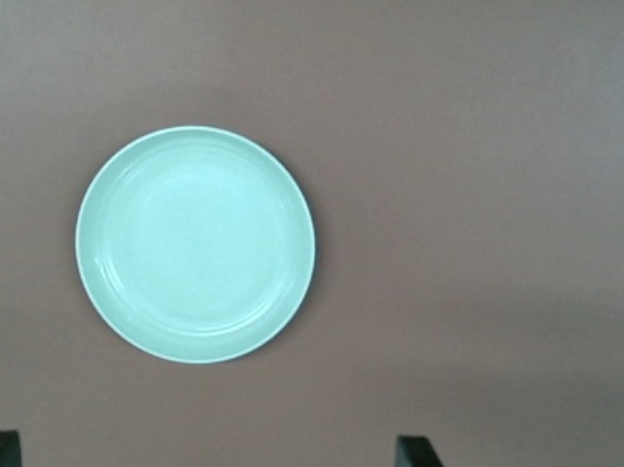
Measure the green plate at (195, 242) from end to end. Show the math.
True span ≈ 20.1 cm
Endpoints: (74, 245), (315, 245)
Apparent span = 315 − 74 = 241 px
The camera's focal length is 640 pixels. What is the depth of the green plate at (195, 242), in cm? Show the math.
Depth = focal length × true span / apparent span = 640 × 20.1 / 241 = 53.4 cm
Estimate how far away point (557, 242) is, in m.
0.53
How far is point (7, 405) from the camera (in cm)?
58.5
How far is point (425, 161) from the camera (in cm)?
53.0
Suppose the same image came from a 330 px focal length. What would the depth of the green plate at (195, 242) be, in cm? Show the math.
Depth = focal length × true span / apparent span = 330 × 20.1 / 241 = 27.5 cm
